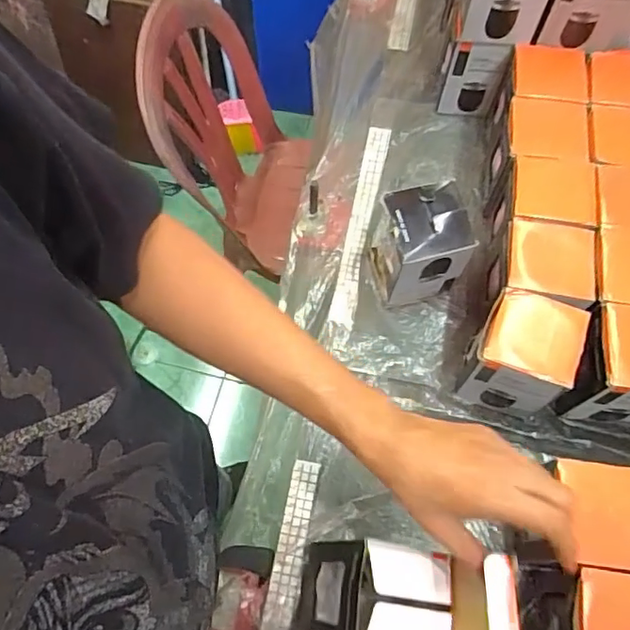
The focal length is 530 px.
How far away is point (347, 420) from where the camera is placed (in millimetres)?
391

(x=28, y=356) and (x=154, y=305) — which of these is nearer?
(x=28, y=356)

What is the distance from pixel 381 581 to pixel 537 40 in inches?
26.58

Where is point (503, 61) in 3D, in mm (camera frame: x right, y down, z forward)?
(251, -337, 742)

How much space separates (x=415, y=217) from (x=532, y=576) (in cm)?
40.5

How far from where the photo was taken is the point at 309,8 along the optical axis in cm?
163.7

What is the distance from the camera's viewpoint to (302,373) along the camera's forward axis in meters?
0.395

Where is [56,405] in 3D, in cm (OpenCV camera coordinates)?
(-10.7, 3.8, 21.7)

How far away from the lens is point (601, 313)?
22.13 inches

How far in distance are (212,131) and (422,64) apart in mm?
483

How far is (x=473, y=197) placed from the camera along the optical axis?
30.73 inches

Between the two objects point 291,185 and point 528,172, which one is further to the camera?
point 291,185

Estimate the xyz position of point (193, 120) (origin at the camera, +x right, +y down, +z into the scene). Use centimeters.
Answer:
(-24.1, -38.2, 106.8)

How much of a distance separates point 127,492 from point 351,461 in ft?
1.207

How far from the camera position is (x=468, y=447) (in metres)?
0.386

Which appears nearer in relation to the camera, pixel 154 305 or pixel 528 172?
pixel 154 305

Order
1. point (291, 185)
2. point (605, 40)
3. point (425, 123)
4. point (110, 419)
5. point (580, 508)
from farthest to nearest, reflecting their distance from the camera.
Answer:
point (291, 185), point (425, 123), point (605, 40), point (580, 508), point (110, 419)

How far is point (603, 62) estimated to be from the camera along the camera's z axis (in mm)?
711

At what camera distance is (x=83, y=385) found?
0.236 meters

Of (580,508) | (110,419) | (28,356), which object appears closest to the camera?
(28,356)

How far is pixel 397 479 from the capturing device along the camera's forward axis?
38.7 centimetres

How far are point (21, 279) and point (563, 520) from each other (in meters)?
0.356

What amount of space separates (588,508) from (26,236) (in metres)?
0.492
